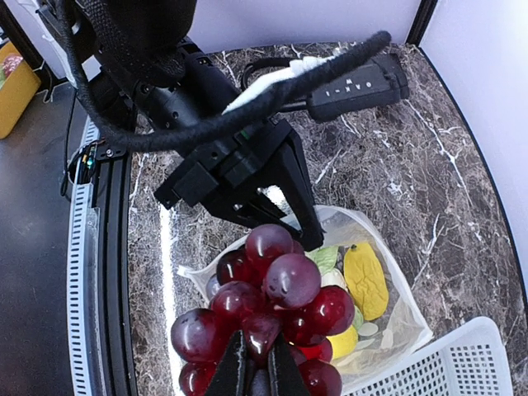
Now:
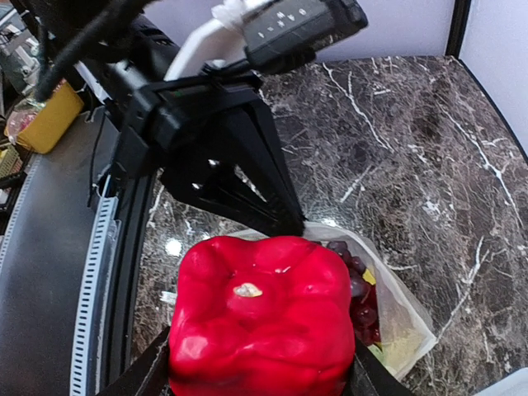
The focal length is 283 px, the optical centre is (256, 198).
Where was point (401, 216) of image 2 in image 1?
[369, 196]
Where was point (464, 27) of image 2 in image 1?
[428, 19]
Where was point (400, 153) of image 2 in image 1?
[366, 138]
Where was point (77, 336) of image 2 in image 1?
[71, 331]
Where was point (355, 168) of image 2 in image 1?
[327, 152]
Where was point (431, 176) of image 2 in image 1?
[394, 160]
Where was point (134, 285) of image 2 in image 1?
[123, 273]
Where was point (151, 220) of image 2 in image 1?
[132, 206]
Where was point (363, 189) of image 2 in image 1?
[335, 171]
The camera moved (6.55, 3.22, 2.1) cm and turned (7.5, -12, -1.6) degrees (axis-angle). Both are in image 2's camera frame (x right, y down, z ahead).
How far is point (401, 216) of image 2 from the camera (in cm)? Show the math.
Same point in image 1: (369, 196)
Lens distortion: too large to triangulate
Estimated depth ≈ 37.1 cm
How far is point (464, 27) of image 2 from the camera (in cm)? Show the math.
Same point in image 1: (428, 19)
Lens distortion: too large to triangulate
Estimated depth ≈ 47.8 cm
